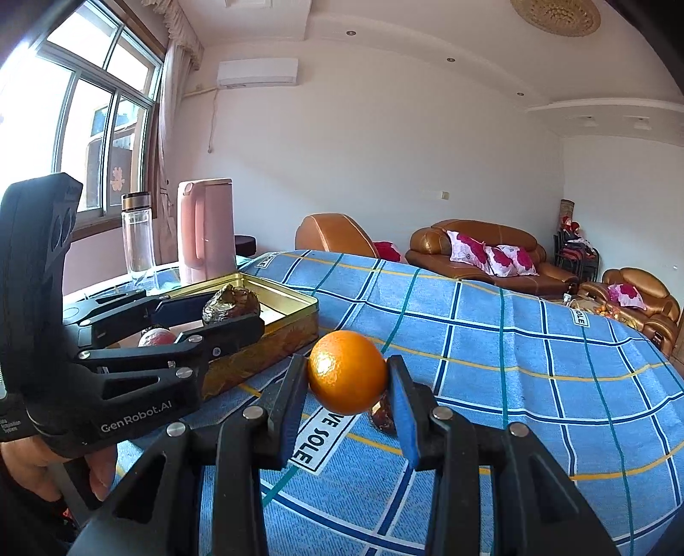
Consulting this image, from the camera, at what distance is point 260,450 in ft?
0.212

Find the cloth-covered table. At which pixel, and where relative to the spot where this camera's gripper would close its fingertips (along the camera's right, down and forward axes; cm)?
(534, 342), offset (27.0, 3.3, 17.1)

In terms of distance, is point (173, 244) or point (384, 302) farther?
point (173, 244)

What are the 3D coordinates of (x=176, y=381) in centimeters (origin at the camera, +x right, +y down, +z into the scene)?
(-6.4, 3.3, 8.1)

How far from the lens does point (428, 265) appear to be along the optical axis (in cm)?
228.8

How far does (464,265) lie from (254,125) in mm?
2375

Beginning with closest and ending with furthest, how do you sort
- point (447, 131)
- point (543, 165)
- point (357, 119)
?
point (357, 119) < point (447, 131) < point (543, 165)

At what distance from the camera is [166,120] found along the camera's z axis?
146.7 cm

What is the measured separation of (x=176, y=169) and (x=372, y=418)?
2.781m

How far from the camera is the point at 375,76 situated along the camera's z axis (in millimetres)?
2036

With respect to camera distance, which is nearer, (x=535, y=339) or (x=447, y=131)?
(x=535, y=339)

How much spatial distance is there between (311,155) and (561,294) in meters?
3.099

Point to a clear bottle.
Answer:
(137,232)

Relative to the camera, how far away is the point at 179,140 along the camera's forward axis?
1.901 meters

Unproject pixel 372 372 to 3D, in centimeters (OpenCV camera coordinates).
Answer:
(1.1, 3.2, 10.4)

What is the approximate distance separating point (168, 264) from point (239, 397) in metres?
0.514

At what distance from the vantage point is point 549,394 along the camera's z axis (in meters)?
0.221

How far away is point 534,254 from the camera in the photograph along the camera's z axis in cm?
265.6

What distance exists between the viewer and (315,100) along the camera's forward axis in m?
2.057
